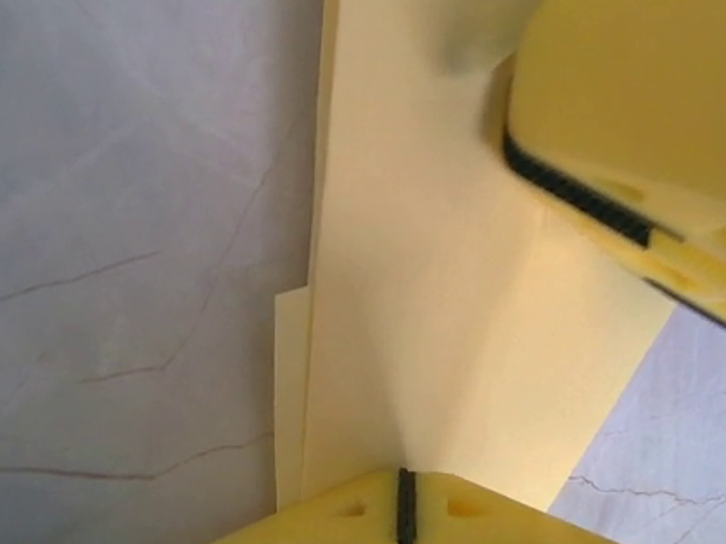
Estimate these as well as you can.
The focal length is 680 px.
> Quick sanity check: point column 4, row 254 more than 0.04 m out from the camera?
yes
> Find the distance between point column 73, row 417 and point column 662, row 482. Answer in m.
0.130 m
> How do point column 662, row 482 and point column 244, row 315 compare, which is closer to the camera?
point column 244, row 315
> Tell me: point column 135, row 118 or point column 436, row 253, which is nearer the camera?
point column 135, row 118
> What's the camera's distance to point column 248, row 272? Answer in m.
0.073 m
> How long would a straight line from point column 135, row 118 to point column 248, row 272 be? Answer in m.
0.019 m
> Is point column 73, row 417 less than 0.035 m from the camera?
no
